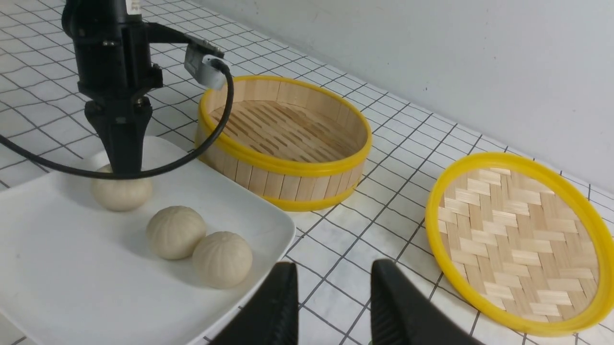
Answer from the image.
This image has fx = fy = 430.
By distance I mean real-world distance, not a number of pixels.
d(the point at (100, 182), the point at (251, 86)): 269 millimeters.
the point at (263, 32) vs the point at (393, 259) depth delta: 490 millimeters.
more distant of the point at (111, 91) / the point at (500, 235): The point at (500, 235).
true distance the point at (500, 235) to the point at (146, 180): 396 millimeters.
d(the point at (111, 91), the point at (263, 32)): 653 millimeters.
